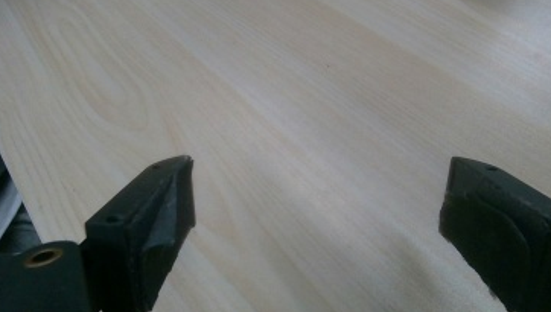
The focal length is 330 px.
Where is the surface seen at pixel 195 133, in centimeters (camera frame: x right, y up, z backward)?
(-3.9, 1.1, -16.5)

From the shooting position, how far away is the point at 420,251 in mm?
123

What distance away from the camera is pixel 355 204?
136mm

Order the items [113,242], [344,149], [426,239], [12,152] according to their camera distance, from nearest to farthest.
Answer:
1. [113,242]
2. [426,239]
3. [344,149]
4. [12,152]

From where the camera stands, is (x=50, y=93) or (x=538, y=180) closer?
(x=538, y=180)

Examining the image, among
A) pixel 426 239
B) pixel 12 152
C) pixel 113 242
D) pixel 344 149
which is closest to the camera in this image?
pixel 113 242

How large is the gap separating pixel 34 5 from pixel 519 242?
1.018 feet

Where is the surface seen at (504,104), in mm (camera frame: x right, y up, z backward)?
(106, 24, -148)

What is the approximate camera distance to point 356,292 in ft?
0.393

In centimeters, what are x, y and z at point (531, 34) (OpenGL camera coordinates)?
(13.4, 6.4, -16.6)

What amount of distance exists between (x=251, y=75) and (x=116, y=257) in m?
0.131

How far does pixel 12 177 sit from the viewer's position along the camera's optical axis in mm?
167

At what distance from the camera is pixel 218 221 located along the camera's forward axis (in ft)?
0.460

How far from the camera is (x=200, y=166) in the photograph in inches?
6.10

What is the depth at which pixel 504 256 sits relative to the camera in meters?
0.071

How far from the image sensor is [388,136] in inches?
5.86

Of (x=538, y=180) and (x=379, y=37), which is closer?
(x=538, y=180)

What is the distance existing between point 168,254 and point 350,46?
5.73 inches

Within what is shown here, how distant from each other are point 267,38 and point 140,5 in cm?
9.9

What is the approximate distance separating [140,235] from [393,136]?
0.384 ft

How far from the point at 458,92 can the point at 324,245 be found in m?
0.099

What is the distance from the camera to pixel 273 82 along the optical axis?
0.173 m

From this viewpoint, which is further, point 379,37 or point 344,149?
point 379,37
